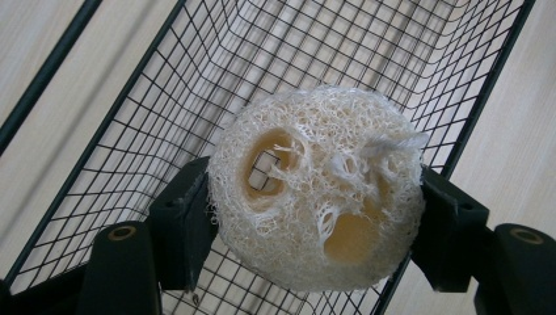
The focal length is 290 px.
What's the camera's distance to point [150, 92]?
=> About 20.2 centimeters
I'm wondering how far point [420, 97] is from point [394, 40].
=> About 4.8 centimeters
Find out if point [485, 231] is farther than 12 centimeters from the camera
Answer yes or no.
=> No
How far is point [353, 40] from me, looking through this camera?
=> About 21.4 centimeters
